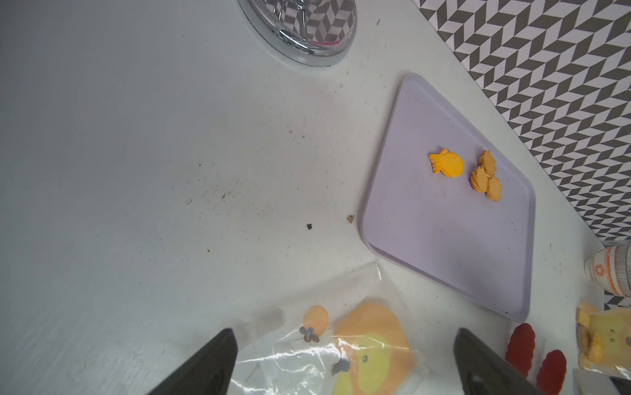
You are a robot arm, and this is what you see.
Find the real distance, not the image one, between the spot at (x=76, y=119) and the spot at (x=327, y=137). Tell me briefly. About 22.3 cm, straight-line.
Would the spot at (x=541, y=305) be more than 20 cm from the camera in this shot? yes
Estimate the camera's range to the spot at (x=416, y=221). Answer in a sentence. The camera is 32.2 cm from the spot at (x=416, y=221).
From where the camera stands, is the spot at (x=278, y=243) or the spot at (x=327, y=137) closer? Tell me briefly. Closer: the spot at (x=278, y=243)
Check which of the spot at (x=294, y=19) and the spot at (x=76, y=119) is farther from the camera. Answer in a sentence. The spot at (x=294, y=19) sits farther back.
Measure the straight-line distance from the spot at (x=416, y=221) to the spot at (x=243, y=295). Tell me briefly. About 24.5 cm.
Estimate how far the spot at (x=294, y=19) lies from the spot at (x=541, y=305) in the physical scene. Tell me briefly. Just about 64.3 cm.
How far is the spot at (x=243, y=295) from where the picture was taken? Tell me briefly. Looks like 20.9 cm.
